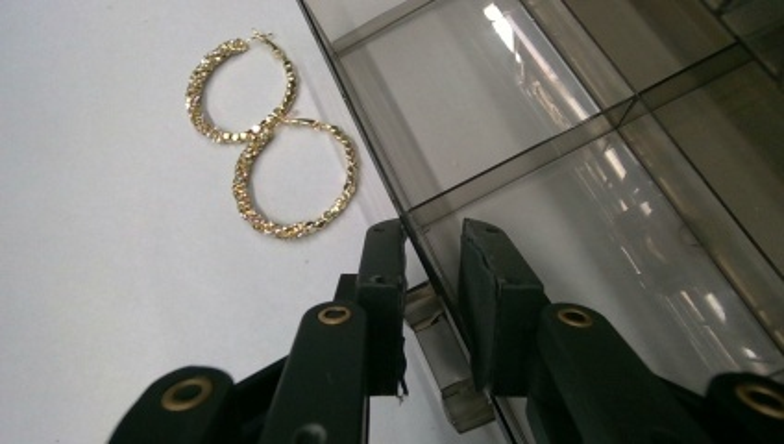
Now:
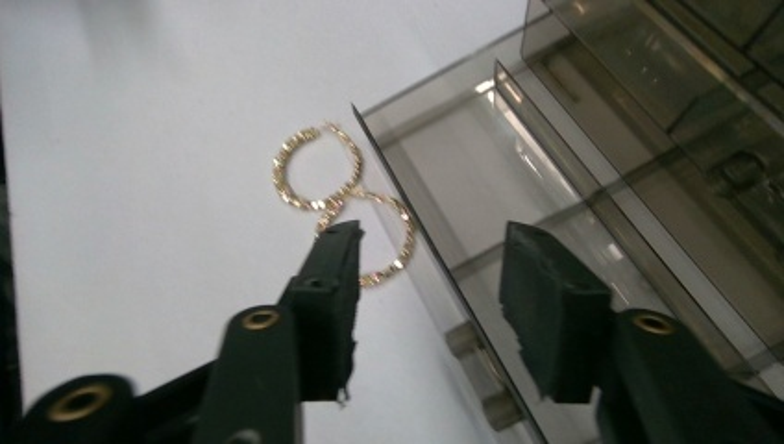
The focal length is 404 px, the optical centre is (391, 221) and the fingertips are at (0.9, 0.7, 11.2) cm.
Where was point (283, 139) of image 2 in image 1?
[204, 54]
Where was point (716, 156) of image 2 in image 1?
out of view
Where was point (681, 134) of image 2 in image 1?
[741, 20]
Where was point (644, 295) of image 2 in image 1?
[684, 251]
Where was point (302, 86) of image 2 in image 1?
out of view
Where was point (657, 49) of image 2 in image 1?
out of view
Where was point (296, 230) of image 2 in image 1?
[212, 169]
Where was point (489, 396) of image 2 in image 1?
[458, 385]
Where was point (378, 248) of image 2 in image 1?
[311, 190]
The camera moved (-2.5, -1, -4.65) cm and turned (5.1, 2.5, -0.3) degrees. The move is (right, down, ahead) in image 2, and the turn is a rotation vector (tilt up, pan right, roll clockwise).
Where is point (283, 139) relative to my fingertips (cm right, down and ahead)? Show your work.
In image 1: (204, 54)
Lens distortion: small
Without the rotation = (204, 54) rotated by (-5.1, -2.5, 0.3) degrees = (189, 91)
Shift in x = 189 − 283 = -94 px
Pixels from centre = 189 − 391 = -202 px
Depth = (focal length × move right − pixels from centre × move ahead) / shift = (404 × (-2.5) − (-202) × (-4.65)) / (-94) = (-1010 − 939.3) / (-94) = -1949.3 / (-94) = 20.7 cm
Right of the camera = (x − centre x) × depth / focal length = (283 − 391) × 20.7 / 404 = -5.5 cm
Down from the camera = (y − centre y) × depth / focal length = (139 − 221) × 20.7 / 404 = -4.2 cm
Offset = (right, down, depth) − fingertips = (-5.5, -4.2, 20.7) − (0.9, 0.7, 11.2) = (-6.4, -4.9, 9.5) cm
Between the fingers? no
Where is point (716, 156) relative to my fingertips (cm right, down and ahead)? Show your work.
In image 1: out of view, so can't triangulate
Depth by eye ≈ 11.8 cm
Right of the camera = (x − centre x) × depth / focal length = (716 − 391) × 11.8 / 404 = 9.5 cm
Down from the camera = (y − centre y) × depth / focal length = (156 − 221) × 11.8 / 404 = -1.9 cm
Offset = (right, down, depth) − fingertips = (9.5, -1.9, 11.8) − (0.9, 0.7, 11.2) = (8.6, -2.6, 0.6) cm
Between the fingers? no
